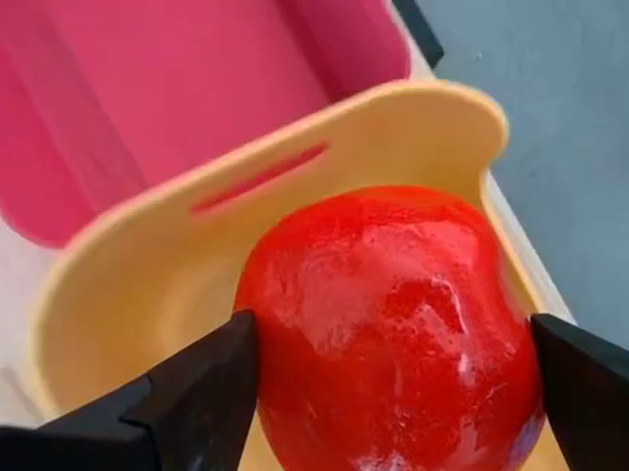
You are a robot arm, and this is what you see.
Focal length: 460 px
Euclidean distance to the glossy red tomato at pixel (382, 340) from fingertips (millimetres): 22
